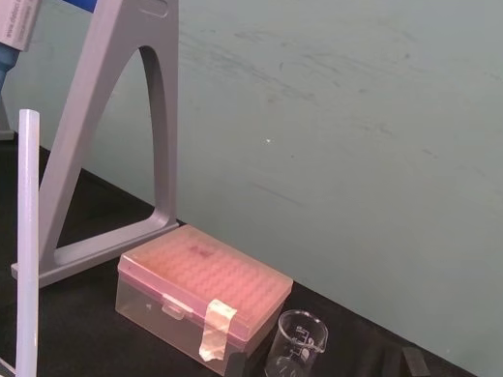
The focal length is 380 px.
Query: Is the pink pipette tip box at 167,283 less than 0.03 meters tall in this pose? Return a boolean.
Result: false
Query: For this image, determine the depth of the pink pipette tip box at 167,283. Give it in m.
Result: about 0.28 meters
